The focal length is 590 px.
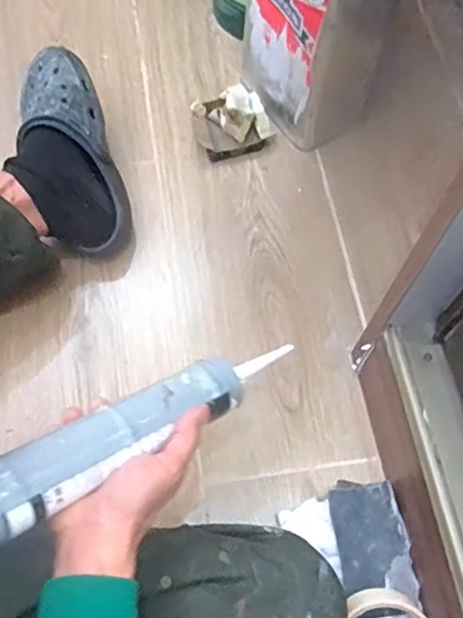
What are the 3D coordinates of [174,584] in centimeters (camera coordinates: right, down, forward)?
(-4.2, 20.4, 41.3)

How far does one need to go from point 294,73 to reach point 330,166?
11.9 cm

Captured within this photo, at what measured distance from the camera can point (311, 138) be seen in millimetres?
751

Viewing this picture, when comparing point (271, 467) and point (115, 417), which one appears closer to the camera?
point (115, 417)

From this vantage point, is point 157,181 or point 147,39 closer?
point 157,181

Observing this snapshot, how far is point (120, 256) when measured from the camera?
0.676m

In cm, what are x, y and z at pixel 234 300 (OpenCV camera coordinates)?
(0.2, -0.7, 66.6)

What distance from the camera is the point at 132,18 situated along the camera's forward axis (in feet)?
2.818

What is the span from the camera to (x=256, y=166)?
0.751m

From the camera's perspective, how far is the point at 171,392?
45.1 cm

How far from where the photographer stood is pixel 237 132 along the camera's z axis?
744 millimetres

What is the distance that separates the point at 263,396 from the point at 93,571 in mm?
280

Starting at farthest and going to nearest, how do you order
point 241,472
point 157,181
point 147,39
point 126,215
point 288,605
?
point 147,39 > point 157,181 > point 126,215 > point 241,472 > point 288,605

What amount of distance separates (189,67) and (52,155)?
29.4 cm

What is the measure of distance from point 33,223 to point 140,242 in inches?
5.43

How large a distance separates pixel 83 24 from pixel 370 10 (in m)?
0.414

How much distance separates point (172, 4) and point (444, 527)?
776 mm

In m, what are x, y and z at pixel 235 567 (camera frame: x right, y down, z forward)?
(0.003, 0.194, 0.422)

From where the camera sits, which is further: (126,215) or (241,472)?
(126,215)

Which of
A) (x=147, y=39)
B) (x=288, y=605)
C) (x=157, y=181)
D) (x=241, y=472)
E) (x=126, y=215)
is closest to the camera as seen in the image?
(x=288, y=605)

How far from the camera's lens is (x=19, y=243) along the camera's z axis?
56.3 cm

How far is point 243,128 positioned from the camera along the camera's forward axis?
74.6 cm

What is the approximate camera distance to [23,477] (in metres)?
0.373
